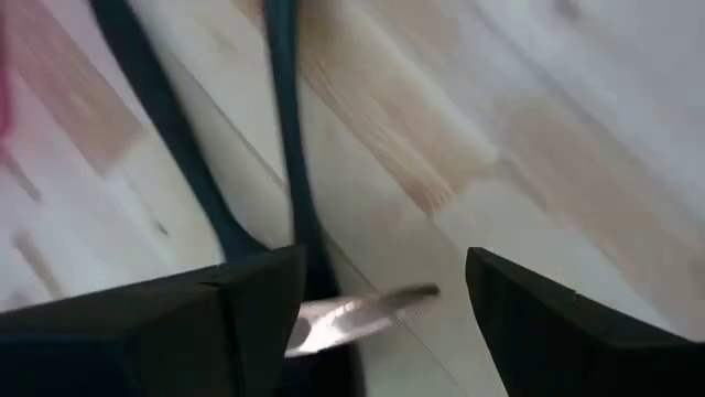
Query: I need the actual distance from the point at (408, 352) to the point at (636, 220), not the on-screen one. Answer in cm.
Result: 12.0 centimetres
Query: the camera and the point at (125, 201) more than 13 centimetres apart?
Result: Yes
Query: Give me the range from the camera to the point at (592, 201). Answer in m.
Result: 0.156 metres
